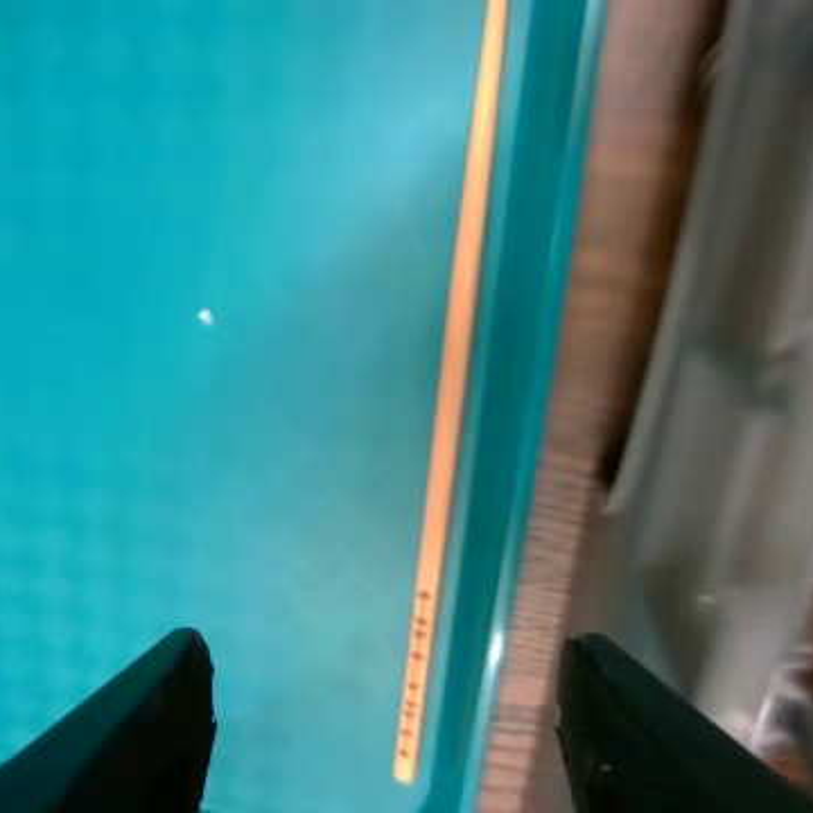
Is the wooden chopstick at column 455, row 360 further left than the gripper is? nope
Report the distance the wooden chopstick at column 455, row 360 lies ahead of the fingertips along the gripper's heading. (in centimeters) The forward offset of the wooden chopstick at column 455, row 360 from the gripper's fingertips along the approach axis is 11.6cm.
